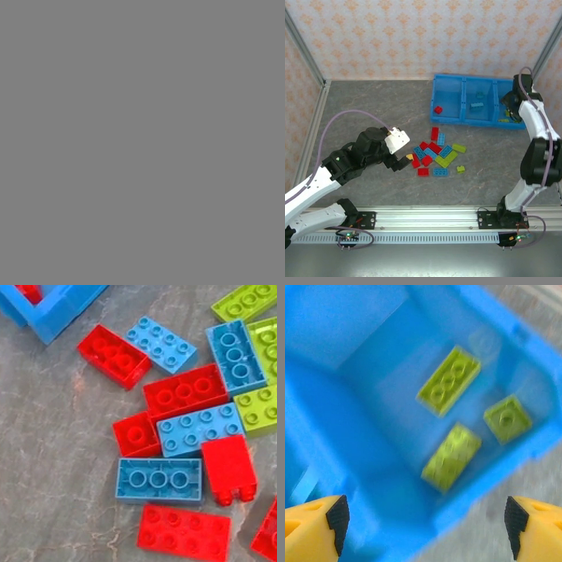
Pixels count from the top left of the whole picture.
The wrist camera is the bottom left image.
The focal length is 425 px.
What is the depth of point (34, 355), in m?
0.433
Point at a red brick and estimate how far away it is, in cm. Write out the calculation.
Location: (183, 533)
Edges: (139, 525), (229, 541)
Apparent size = √((229 - 139)² + (541 - 525)²) = 91 px
Real size ≈ 6.4 cm
Distance = focal length · real size / apparent size = 425 · 6.4 / 91 = 29.9 cm
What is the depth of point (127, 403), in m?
0.380
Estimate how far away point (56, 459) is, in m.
0.374
